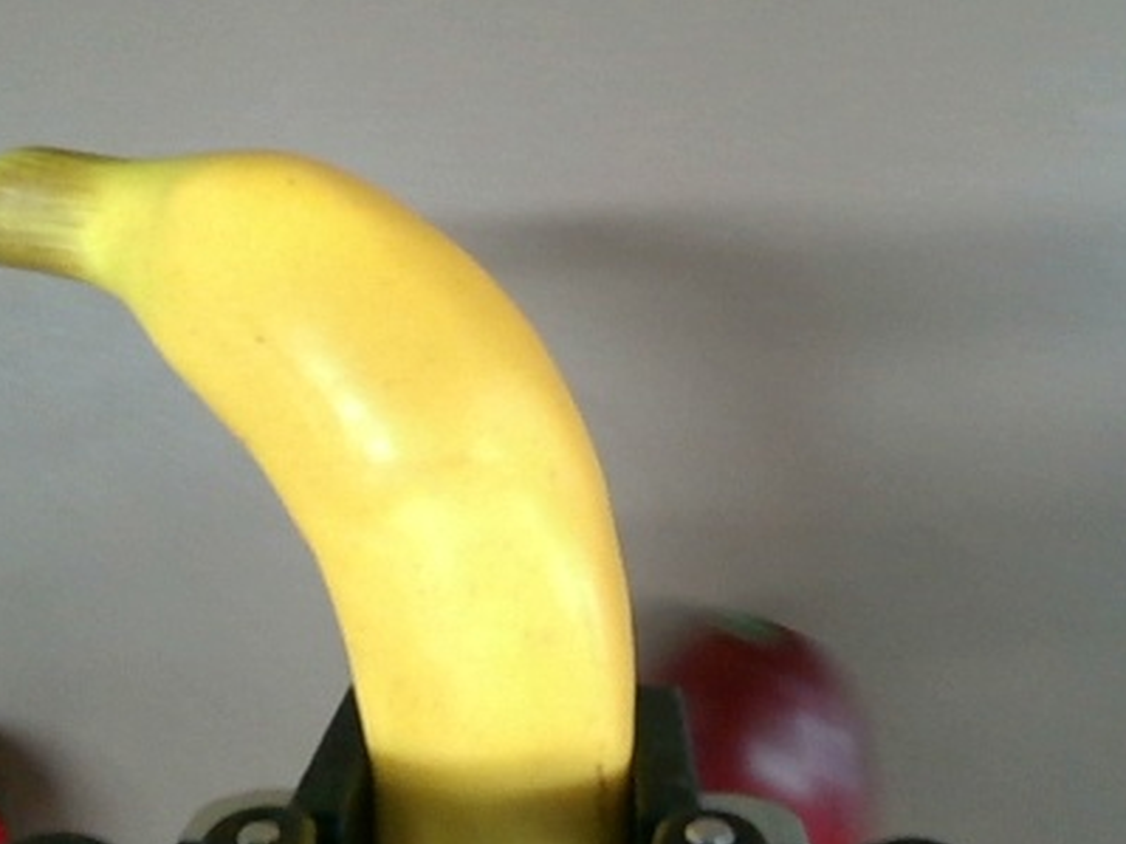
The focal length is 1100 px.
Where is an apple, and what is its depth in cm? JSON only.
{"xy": [769, 698], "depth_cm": 24.9}
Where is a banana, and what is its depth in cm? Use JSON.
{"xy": [379, 374], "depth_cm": 12.3}
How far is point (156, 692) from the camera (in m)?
0.307
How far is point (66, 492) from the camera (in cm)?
30.5
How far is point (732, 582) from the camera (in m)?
0.292
